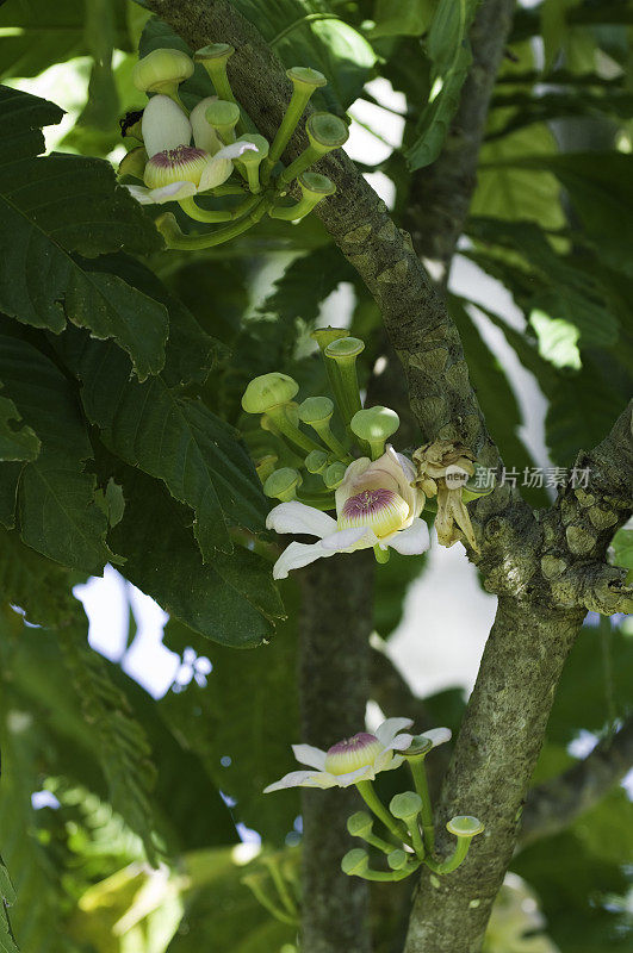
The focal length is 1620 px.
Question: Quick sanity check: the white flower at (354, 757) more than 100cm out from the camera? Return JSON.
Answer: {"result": false}

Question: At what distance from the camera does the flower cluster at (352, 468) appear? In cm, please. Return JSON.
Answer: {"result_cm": 60.7}

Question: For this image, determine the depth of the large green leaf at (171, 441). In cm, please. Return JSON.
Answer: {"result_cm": 65.1}

